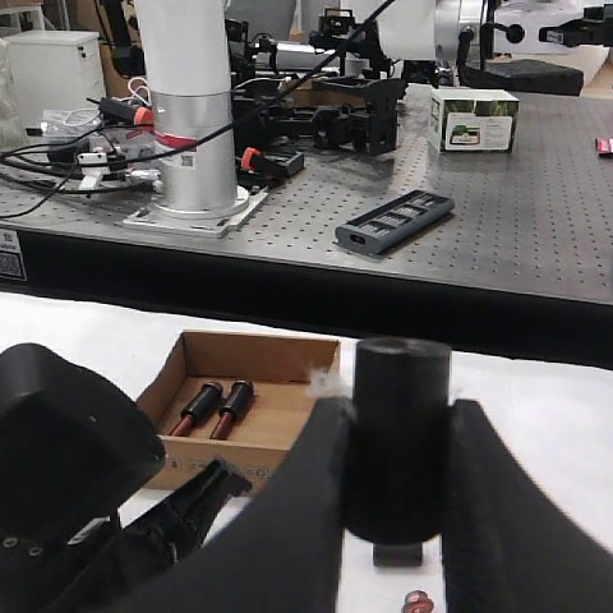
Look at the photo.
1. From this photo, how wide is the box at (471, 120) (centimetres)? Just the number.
10.7
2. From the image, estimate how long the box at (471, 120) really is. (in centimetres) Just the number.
16.2
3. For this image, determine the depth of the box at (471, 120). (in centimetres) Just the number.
113.7
